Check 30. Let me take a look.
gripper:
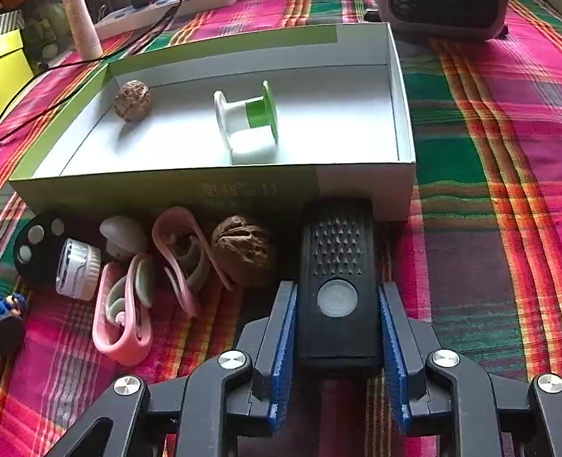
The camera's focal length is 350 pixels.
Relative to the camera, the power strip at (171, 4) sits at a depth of 40.8 centimetres.
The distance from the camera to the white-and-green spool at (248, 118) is 18.2 centimetres.
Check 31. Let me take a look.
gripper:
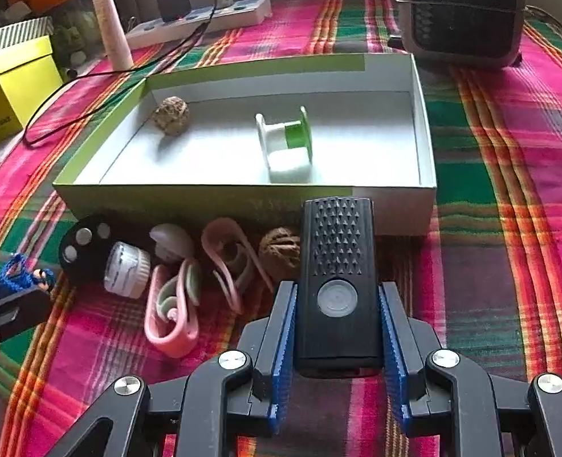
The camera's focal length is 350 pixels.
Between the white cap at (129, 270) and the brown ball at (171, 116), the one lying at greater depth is the brown ball.
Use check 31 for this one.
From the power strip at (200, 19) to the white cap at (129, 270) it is 43.1 centimetres.
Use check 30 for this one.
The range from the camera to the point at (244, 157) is 19.4 centimetres.
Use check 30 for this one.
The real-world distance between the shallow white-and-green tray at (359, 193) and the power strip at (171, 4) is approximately 44.7 centimetres.
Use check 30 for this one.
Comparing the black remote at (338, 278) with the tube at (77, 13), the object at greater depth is the tube.
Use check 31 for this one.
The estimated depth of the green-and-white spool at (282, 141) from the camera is 20.6 centimetres.
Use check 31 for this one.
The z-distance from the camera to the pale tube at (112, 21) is 37.4 centimetres.
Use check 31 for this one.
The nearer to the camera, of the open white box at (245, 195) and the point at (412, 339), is the point at (412, 339).
